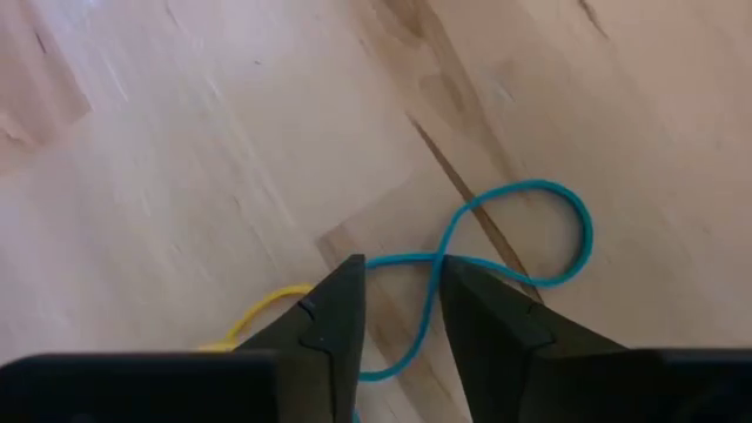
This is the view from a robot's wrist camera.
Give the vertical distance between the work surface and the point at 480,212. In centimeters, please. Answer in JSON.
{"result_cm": 0.0}

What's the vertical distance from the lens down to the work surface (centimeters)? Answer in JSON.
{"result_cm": 10.6}

